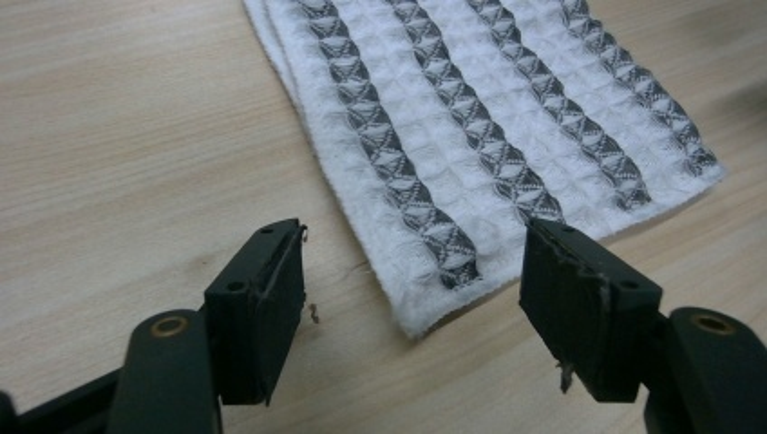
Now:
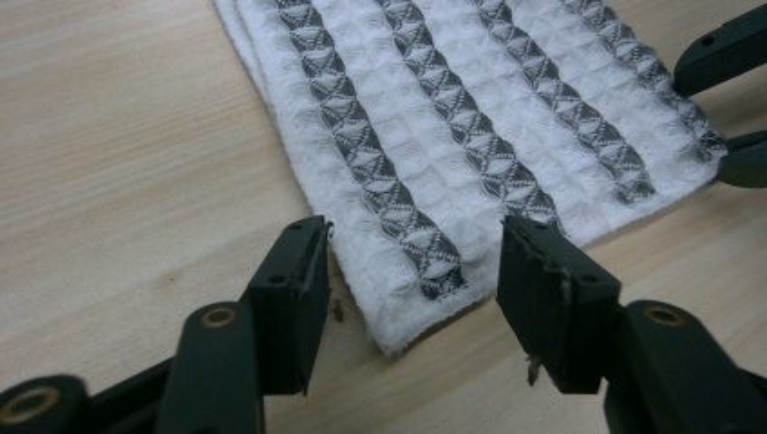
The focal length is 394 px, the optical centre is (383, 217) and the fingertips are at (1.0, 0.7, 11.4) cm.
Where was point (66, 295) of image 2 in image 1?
[104, 273]
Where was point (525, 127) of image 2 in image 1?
[533, 137]
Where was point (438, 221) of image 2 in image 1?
[455, 218]
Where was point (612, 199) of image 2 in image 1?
[612, 205]
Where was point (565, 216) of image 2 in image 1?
[569, 218]
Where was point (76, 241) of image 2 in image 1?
[113, 224]
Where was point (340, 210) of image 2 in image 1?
[366, 204]
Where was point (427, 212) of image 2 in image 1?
[445, 209]
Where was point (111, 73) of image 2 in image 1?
[149, 70]
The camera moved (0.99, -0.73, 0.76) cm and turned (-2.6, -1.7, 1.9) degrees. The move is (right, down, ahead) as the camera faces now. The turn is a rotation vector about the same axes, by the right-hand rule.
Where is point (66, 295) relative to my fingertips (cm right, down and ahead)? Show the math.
Match in image 1: (104, 273)
Lens distortion: small
Without the rotation = (104, 273) rotated by (2.6, 1.7, -1.9) degrees = (124, 263)
Disparity in x = 124 - 66 = 58 px
Pixels from centre = 124 - 383 = -259 px
Depth = (focal length × move right - pixels from centre × move ahead) / disparity = (394 × 0.99 - (-259) × 0.76) / 58 = (390.06 - (-196.84)) / 58 = 586.9 / 58 = 10.1 cm
Right of the camera = (x - centre x) × depth / focal length = (66 - 383) × 10.1 / 394 = -8.1 cm
Down from the camera = (y - centre y) × depth / focal length = (295 - 217) × 10.1 / 394 = 2.0 cm
From the fingertips = (right, down, depth) - fingertips = (-8.1, 2.0, 10.1) - (1.0, 0.7, 11.4) = (-9.1, 1.3, -1.3) cm
Is that point where the fingertips would close? no
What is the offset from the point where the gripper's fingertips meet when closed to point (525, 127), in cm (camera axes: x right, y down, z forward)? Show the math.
Match in image 1: (533, 137)
Lens distortion: small
Without the rotation = (533, 137) rotated by (2.6, 1.7, -1.9) degrees = (545, 112)
Disparity in x = 545 - 525 = 20 px
Pixels from centre = 545 - 383 = 162 px
Depth = (focal length × move right - pixels from centre × move ahead) / disparity = (394 × 0.99 - 162 × 0.76) / 20 = (390.06 - 123.12) / 20 = 266.94 / 20 = 13.3 cm
Right of the camera = (x - centre x) × depth / focal length = (525 - 383) × 13.3 / 394 = 4.8 cm
Down from the camera = (y - centre y) × depth / focal length = (127 - 217) × 13.3 / 394 = -3.0 cm
From the fingertips = (right, down, depth) - fingertips = (4.8, -3.0, 13.3) - (1.0, 0.7, 11.4) = (3.8, -3.7, 1.9) cm
Is that point where the fingertips would close? no
